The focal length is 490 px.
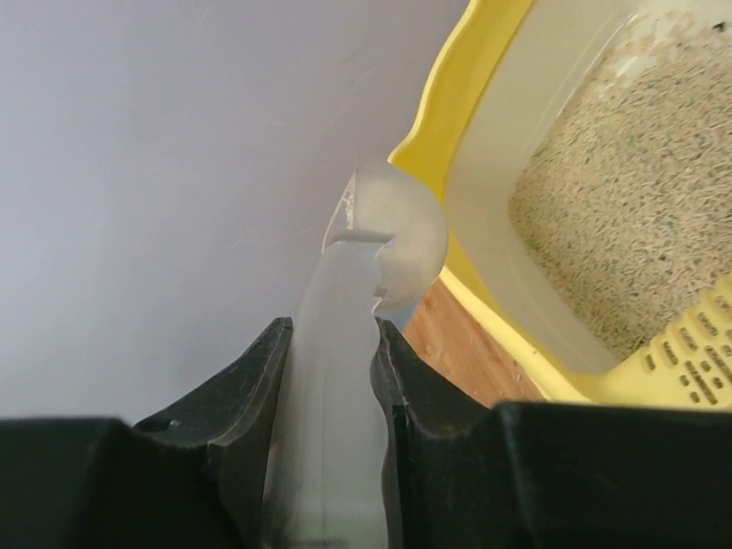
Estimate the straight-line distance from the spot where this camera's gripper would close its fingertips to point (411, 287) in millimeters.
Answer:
37

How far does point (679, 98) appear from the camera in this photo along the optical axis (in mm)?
378

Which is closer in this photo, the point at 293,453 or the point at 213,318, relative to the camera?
the point at 293,453

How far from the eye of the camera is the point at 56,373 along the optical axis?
2.252ft

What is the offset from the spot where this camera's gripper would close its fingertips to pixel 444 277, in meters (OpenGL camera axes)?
(0.081, 0.015, -0.259)

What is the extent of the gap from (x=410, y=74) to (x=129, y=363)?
1.832 ft

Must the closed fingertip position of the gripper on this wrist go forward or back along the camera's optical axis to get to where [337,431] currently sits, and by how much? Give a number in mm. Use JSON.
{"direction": "back", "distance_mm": 47}

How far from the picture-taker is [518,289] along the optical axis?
446 millimetres

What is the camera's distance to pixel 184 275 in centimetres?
64.0

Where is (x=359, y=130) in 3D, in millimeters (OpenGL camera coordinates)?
(-8, 170, -583)

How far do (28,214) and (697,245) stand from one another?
645mm

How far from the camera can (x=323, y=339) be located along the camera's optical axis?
0.124 metres

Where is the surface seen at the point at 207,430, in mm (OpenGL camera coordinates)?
(-22, -22, -68)

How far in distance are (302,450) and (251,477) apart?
0.024 m

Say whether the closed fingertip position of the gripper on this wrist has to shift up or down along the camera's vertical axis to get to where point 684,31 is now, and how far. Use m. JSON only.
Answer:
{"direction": "up", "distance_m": 0.201}

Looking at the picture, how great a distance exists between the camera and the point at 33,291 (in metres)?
0.600

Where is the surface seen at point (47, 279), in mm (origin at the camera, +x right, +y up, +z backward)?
(-407, -7, -595)

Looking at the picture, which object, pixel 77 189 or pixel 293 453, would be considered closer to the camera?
pixel 293 453

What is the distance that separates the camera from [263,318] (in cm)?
71.7

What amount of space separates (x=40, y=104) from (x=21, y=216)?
141 mm

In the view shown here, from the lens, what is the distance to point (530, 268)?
18.70 inches

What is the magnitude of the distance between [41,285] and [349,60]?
0.473 meters

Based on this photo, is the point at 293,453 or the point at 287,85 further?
the point at 287,85

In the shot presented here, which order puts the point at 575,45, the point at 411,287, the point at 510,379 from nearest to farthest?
the point at 411,287 < the point at 575,45 < the point at 510,379

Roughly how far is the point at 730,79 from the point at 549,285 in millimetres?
196

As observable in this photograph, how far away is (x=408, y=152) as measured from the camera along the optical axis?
456 mm

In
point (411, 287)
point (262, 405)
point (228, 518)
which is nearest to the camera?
point (228, 518)
